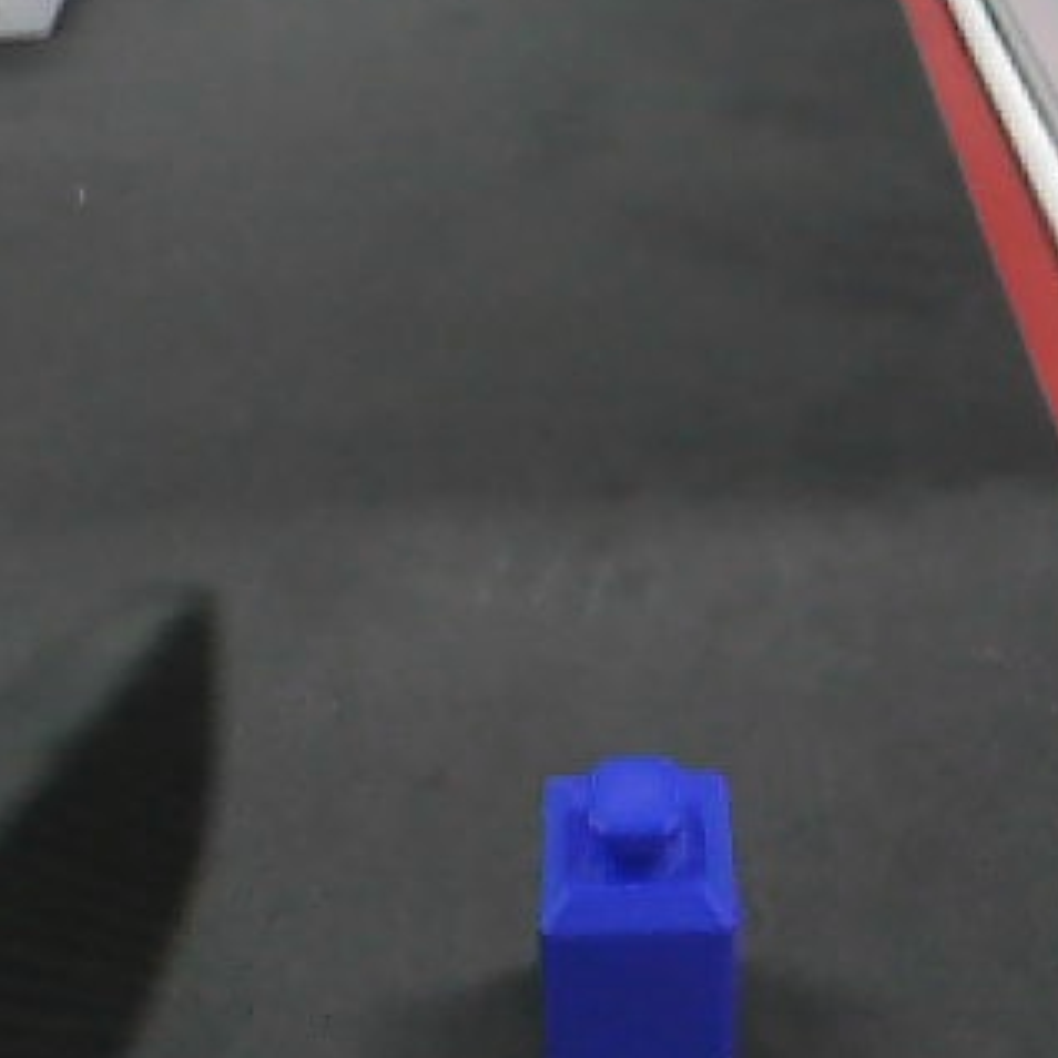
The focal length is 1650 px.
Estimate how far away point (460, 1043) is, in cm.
42.6
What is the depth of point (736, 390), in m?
0.68
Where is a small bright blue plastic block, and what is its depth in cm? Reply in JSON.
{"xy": [637, 923], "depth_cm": 37.3}
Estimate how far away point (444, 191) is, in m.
0.83
